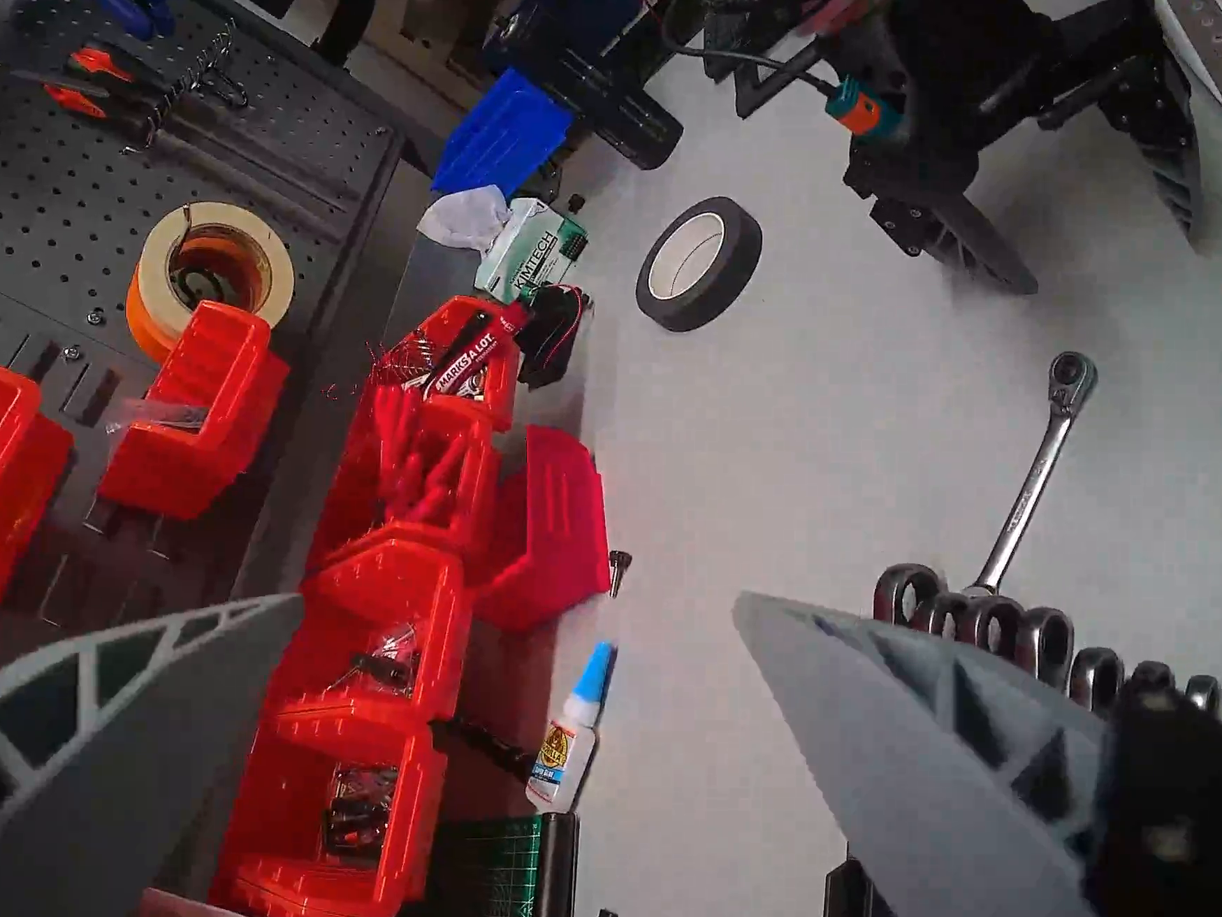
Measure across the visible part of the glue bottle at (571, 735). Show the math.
Physical span ~ 11.0 cm
Edges: (543, 811), (606, 642)
Span in the image = sqrt((606 - 543)**2 + (811 - 642)**2) = 180 px
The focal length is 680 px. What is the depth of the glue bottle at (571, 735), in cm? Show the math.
Depth = focal length * physical span / span in the image = 680 * 11.0 / 180 = 41.6 cm
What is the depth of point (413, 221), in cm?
81.9
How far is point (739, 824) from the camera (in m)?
0.314
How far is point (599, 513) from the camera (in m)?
0.514
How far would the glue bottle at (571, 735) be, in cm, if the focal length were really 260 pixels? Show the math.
Depth = focal length * physical span / span in the image = 260 * 11.0 / 180 = 15.9 cm
